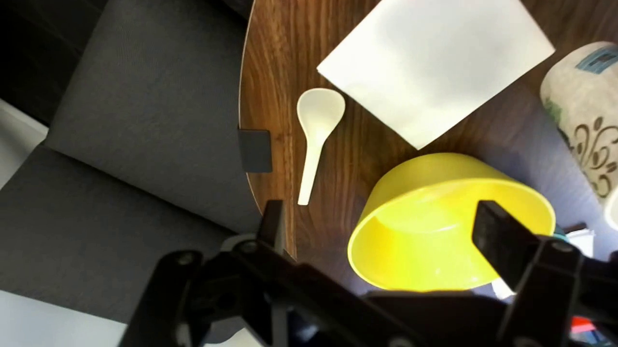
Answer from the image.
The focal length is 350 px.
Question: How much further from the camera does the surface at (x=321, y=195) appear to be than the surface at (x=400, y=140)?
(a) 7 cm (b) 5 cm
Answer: b

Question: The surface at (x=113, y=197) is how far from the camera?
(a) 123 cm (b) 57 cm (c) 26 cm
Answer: a

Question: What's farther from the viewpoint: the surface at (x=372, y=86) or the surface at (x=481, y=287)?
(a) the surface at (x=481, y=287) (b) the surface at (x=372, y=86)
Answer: a

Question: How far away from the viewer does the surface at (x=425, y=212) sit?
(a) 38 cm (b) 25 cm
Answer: a

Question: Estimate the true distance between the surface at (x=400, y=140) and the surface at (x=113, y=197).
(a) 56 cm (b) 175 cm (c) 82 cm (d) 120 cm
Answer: d

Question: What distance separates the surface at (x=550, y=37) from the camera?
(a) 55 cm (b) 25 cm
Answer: b

